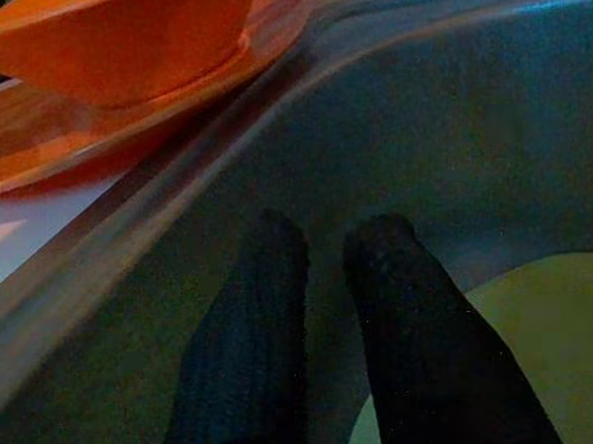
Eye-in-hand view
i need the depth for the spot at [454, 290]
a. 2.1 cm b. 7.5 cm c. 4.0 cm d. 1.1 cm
b
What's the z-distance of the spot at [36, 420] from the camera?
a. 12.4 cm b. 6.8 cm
a
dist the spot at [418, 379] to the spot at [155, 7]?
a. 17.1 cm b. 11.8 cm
a
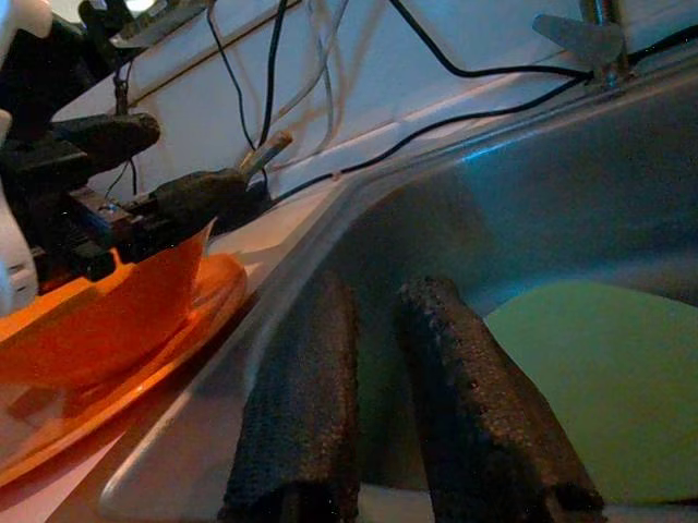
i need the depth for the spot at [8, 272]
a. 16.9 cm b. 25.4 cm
a
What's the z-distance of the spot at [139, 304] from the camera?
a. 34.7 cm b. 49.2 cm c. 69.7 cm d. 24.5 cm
d
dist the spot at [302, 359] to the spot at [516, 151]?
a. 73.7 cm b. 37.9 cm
b
